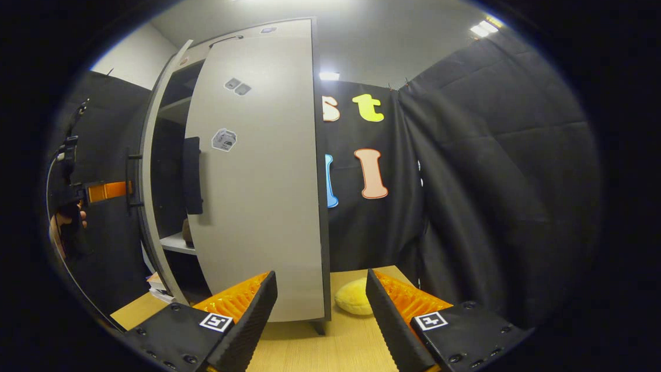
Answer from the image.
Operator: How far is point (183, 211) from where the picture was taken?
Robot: Approximately 509 mm.
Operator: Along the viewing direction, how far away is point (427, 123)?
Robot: Roughly 994 mm.
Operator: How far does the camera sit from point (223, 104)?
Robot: That's 267 mm.
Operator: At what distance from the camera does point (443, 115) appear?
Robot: 851 mm, roughly.
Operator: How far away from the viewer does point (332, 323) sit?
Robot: Estimated at 431 mm.
